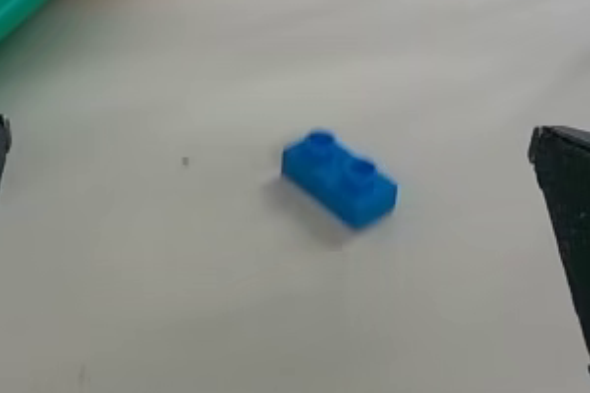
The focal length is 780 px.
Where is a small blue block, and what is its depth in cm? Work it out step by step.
Position in the image: (319, 164)
Edges: (294, 143), (384, 213)
Size in pixels = √((384 - 294)² + (213 - 143)²) = 114 px
True size ≈ 3.1 cm
Distance from the camera = focal length × true size / size in pixels = 780 × 3.1 / 114 = 21.2 cm
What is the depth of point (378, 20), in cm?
29.2
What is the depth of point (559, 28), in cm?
28.7
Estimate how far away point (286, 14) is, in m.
0.30
